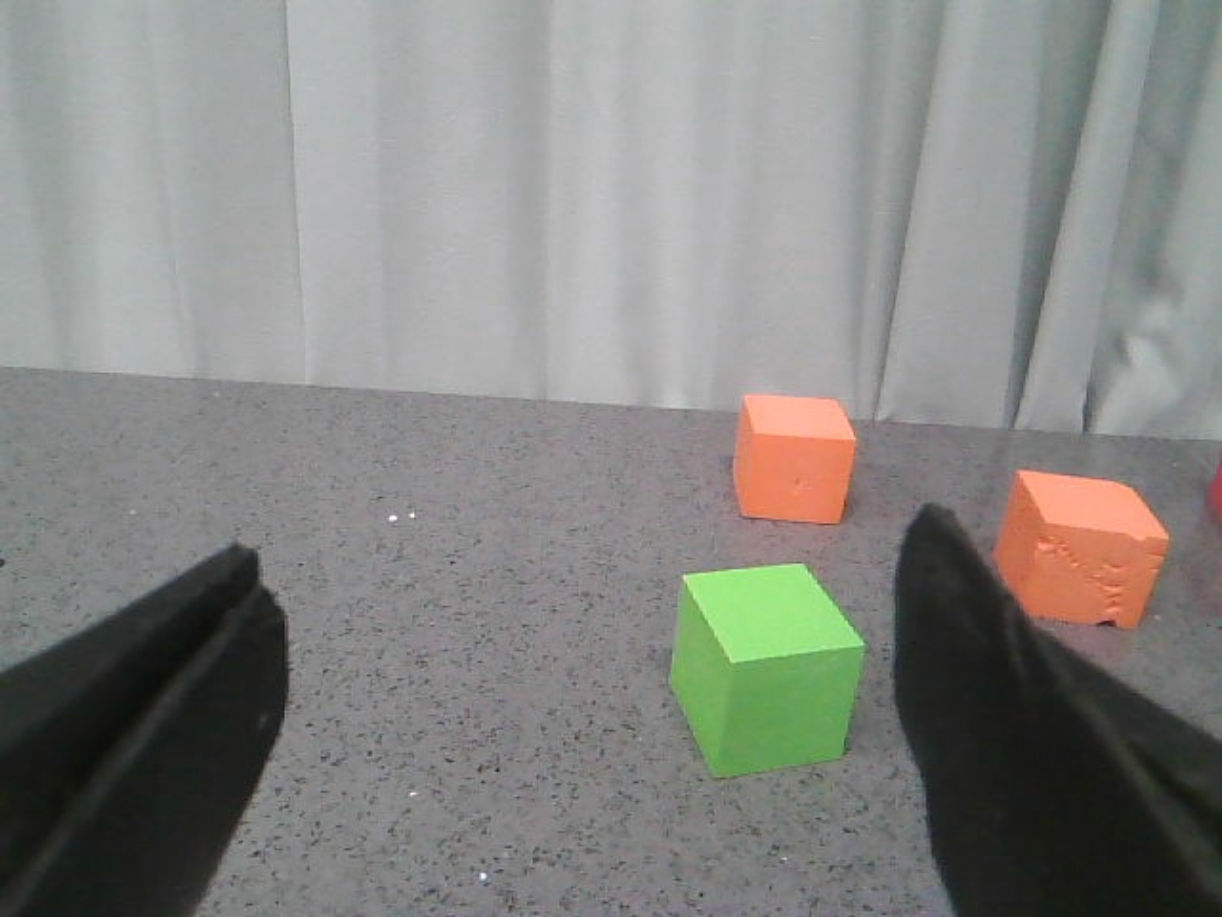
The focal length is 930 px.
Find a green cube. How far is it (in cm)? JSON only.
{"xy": [766, 665], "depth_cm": 37.4}
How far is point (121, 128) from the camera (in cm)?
64.9
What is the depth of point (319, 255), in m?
0.68
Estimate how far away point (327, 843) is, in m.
0.35
